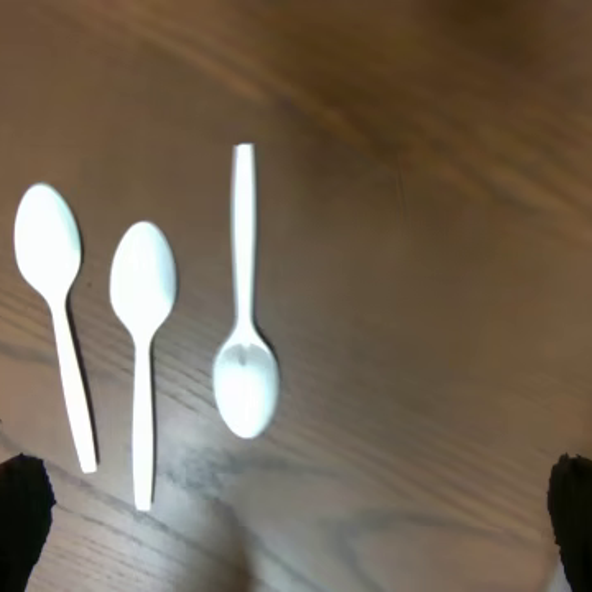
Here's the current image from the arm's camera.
If the gripper were to line up with the white plastic spoon @ (245, 372), would it shift left or right?
(A) left
(B) right

A

What forward distance along the approach axis separates the fingertips from the white plastic spoon @ (245, 372)?
(A) 285 millimeters
(B) 84 millimeters
(C) 189 millimeters
(D) 126 millimeters

C

